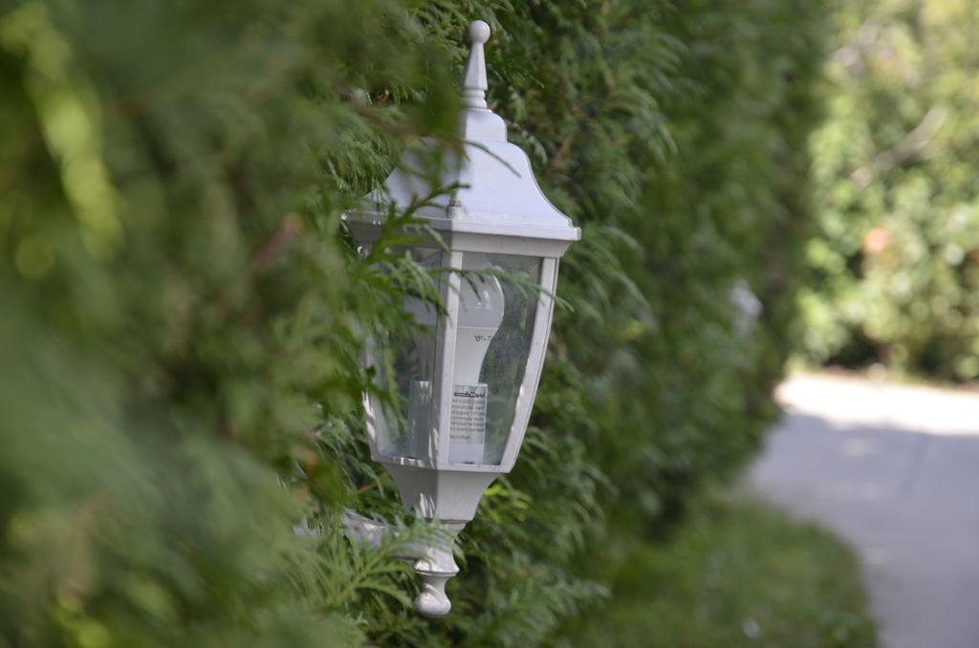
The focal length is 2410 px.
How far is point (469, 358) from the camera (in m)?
4.21
